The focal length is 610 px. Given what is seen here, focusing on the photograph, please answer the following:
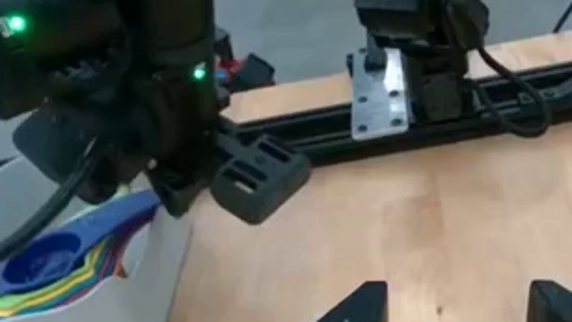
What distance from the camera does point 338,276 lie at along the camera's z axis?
1.386ft

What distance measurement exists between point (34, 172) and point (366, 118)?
10.99 inches

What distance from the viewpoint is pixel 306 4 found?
3353 millimetres

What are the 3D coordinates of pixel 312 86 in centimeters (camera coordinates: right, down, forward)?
(3.1, -7.9, 66.6)

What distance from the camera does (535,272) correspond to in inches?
14.46

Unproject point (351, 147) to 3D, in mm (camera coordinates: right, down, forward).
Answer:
(58, -11, 532)

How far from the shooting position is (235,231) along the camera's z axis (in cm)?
50.3

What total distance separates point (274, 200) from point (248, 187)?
0.016 m

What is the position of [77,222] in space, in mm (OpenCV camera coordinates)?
(-136, 42, 434)

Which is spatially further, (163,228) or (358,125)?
(358,125)

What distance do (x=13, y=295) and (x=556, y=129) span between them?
415mm

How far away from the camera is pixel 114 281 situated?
0.372 meters

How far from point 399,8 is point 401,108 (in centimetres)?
11.1

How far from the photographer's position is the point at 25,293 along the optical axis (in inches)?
15.31

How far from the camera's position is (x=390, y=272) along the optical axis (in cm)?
41.0

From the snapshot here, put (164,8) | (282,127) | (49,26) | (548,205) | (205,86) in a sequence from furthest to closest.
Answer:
(282,127)
(548,205)
(205,86)
(164,8)
(49,26)

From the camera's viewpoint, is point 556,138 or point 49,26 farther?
point 556,138

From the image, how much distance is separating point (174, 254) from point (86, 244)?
7.6 centimetres

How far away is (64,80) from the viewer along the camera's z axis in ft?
0.894

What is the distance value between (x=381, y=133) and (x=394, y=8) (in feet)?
0.362

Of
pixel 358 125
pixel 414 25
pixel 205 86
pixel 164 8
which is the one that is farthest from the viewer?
pixel 358 125

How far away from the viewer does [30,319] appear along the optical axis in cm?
35.8

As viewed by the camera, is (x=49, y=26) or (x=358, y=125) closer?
(x=49, y=26)
